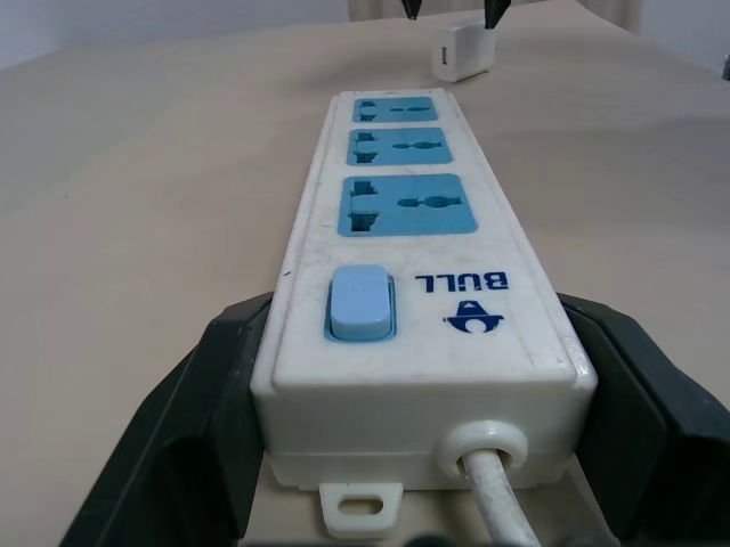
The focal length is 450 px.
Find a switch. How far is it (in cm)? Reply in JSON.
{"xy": [361, 310], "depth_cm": 7.8}
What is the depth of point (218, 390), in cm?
6.4
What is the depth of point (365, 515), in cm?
8.4
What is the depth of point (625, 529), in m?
0.066
